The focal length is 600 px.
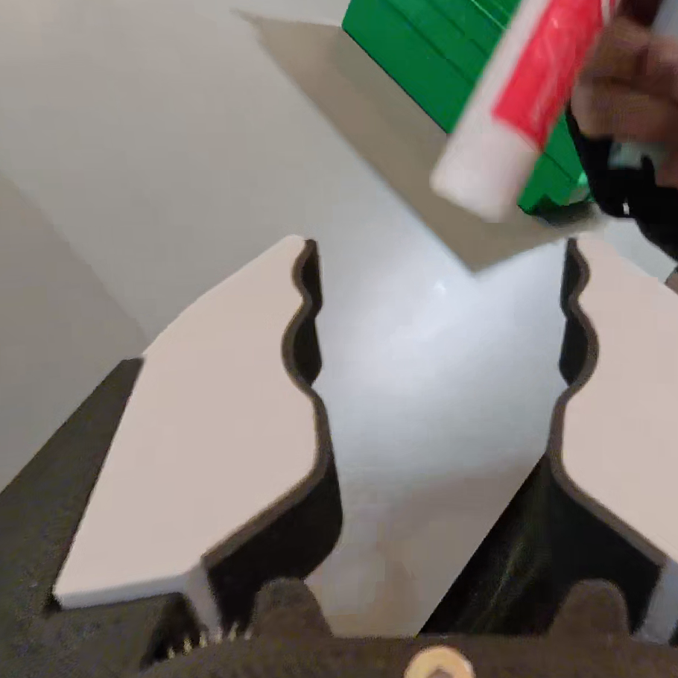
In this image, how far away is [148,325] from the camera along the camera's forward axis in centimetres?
24.5

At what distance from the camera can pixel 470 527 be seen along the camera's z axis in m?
0.248

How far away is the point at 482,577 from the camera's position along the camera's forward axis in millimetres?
248

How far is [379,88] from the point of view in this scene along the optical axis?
50.6 cm

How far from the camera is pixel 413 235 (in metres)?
0.375

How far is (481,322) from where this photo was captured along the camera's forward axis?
346 millimetres

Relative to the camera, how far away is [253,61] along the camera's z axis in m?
0.426

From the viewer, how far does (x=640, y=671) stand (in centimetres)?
5.0

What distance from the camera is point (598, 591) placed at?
2.34 inches
